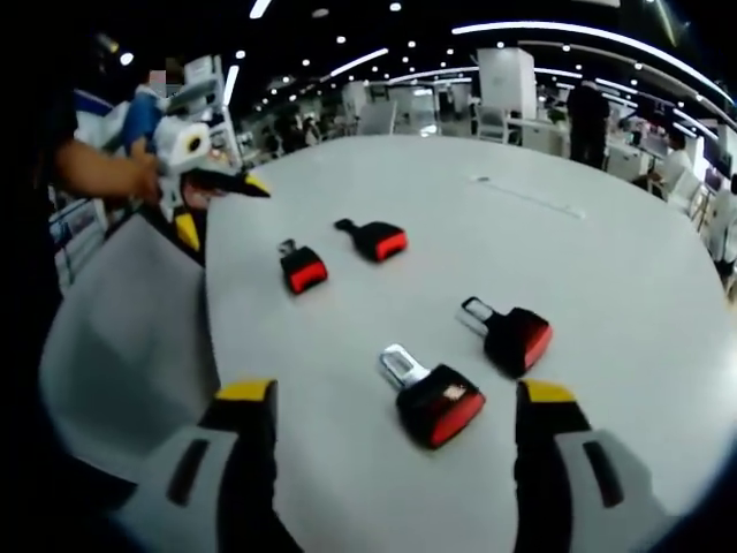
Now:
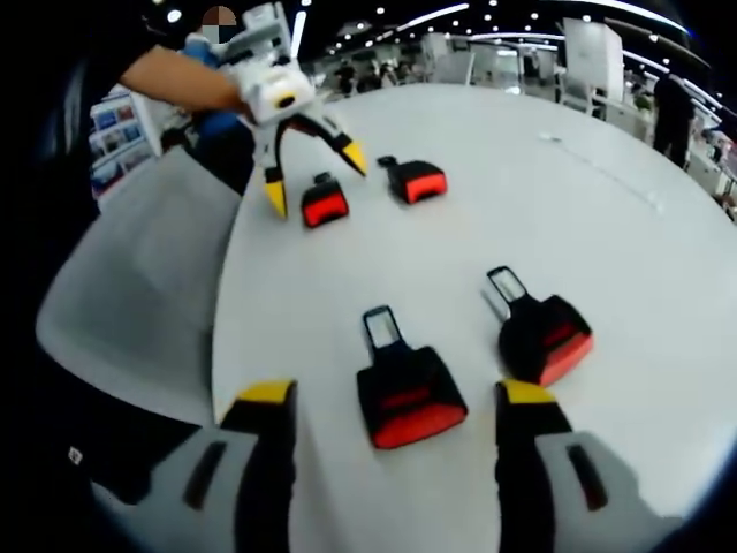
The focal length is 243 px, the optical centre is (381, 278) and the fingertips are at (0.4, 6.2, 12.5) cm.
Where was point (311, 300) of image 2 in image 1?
[322, 356]
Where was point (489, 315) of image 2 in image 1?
[470, 334]
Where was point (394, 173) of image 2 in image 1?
[357, 236]
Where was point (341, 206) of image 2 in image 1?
[321, 271]
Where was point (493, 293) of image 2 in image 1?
[468, 318]
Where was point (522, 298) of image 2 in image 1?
[492, 316]
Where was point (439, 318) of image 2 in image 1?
[432, 346]
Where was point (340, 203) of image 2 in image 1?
[319, 268]
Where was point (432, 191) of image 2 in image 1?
[397, 248]
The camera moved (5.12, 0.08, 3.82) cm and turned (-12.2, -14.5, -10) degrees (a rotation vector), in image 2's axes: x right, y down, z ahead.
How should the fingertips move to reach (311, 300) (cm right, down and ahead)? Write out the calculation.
In image 1: (322, 356)
Lens distortion: small
Without the rotation = (322, 356) rotated by (12.2, 14.5, 10) degrees = (378, 295)
Disparity in x = 378 - 311 = 67 px
Pixels from centre = 378 - 381 = -3 px
Depth = (focal length * move right - pixels from centre * move ahead) / disparity = (243 * 5.12 - (-3) * 3.82) / 67 = (1244.16 - (-11.46)) / 67 = 1255.62 / 67 = 18.7 cm
Right of the camera = (x - centre x) * depth / focal length = (311 - 381) * 18.7 / 243 = -5.4 cm
Down from the camera = (y - centre y) * depth / focal length = (300 - 278) * 18.7 / 243 = 1.7 cm
From the fingertips = (right, down, depth) - fingertips = (-5.4, 1.7, 18.7) - (0.4, 6.2, 12.5) = (-5.8, -4.5, 6.2) cm
Between the fingers? no
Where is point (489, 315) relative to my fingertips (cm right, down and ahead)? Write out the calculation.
In image 1: (470, 334)
Lens distortion: small
Without the rotation = (470, 334) rotated by (12.2, 14.5, 10) degrees = (535, 307)
Disparity in x = 535 - 489 = 46 px
Pixels from centre = 535 - 381 = 154 px
Depth = (focal length * move right - pixels from centre * move ahead) / disparity = (243 * 5.12 - 154 * 3.82) / 46 = (1244.16 - 588.28) / 46 = 655.88 / 46 = 14.3 cm
Right of the camera: about 6.9 cm
Down from the camera: about 2.3 cm
From the fingertips = (right, down, depth) - fingertips = (6.9, 2.3, 14.3) - (0.4, 6.2, 12.5) = (6.5, -3.9, 1.8) cm
Between the fingers? no
